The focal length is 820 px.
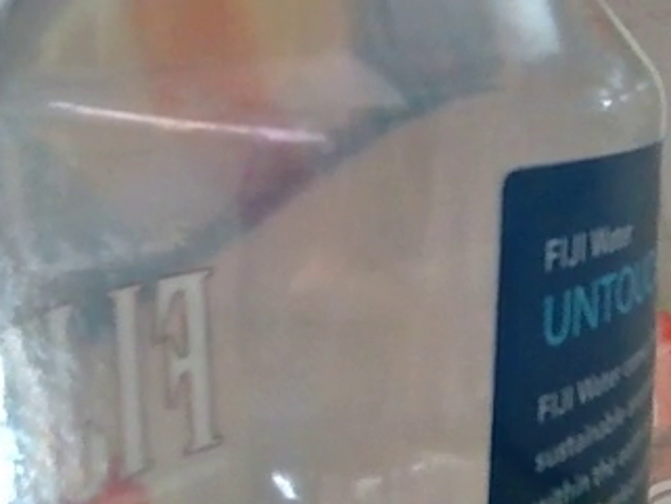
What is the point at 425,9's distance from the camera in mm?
67

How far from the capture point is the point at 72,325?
66mm

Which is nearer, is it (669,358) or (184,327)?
(184,327)

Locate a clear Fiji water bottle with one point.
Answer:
(281, 266)

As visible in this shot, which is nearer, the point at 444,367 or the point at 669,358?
the point at 444,367

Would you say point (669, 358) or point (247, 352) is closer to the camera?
point (247, 352)

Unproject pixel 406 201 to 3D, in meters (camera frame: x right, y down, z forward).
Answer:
(0.005, -0.004, 0.062)

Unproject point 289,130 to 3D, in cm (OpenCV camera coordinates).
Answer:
(-0.4, -0.9, 6.3)

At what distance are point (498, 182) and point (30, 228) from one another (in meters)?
0.038

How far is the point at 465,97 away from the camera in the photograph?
0.062m

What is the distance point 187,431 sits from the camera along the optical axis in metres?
0.064

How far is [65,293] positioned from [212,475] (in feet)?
0.062

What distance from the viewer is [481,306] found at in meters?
0.061

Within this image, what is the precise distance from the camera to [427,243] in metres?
0.062

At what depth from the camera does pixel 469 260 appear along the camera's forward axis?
0.202 ft

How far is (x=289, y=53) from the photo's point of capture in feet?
0.217

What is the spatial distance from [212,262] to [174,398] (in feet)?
0.037
